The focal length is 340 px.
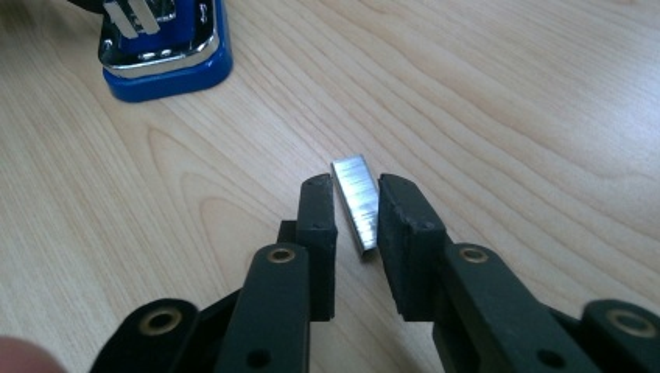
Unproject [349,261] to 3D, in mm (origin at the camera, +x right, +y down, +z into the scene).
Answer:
(7, 26, 116)

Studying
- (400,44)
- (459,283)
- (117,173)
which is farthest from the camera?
(400,44)

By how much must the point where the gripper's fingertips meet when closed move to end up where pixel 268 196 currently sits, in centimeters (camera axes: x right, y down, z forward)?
(-3.2, -0.2, 1.8)

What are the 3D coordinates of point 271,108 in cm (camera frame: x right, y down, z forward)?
(-2.6, -3.5, 15.2)

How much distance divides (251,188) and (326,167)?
31 millimetres

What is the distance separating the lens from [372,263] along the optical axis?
11.6 centimetres

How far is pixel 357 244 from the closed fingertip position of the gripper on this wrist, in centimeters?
1.4

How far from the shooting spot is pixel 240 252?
0.12 metres

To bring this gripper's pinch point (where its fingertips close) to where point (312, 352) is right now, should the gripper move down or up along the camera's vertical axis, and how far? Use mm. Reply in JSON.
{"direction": "down", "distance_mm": 45}

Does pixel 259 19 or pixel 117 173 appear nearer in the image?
pixel 117 173

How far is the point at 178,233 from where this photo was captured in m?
0.12

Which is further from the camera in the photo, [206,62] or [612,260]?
[206,62]

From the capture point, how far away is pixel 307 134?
14.4cm

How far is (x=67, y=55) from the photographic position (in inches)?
6.85

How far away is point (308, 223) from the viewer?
0.248ft

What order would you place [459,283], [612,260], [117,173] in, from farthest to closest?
1. [117,173]
2. [612,260]
3. [459,283]

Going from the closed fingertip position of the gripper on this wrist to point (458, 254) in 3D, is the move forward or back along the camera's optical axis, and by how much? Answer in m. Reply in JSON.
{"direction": "back", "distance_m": 0.042}

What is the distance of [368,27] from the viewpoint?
17.4cm

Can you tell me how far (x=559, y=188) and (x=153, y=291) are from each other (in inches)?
5.98

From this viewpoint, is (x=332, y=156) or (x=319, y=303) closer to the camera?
(x=319, y=303)

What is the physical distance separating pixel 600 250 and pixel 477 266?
82 millimetres

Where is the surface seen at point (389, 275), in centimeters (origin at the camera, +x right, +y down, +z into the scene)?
(1.5, 2.3, 8.5)

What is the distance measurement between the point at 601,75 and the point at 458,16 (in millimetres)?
72

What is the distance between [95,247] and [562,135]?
0.19 meters

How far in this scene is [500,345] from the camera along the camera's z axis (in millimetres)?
48

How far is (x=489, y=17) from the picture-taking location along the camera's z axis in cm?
17.4

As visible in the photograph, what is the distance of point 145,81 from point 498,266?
0.15 metres
